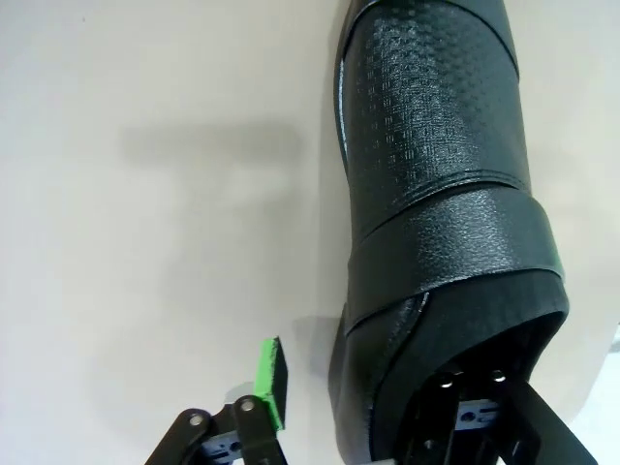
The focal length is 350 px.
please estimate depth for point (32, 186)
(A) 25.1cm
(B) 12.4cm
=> B
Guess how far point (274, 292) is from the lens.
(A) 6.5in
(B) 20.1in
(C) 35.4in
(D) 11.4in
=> A
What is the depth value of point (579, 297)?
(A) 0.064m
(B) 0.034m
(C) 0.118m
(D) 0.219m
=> D
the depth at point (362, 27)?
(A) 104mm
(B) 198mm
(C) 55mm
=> A
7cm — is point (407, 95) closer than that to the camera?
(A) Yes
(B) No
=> B
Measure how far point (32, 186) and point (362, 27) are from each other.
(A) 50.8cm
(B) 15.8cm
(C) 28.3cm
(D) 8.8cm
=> B
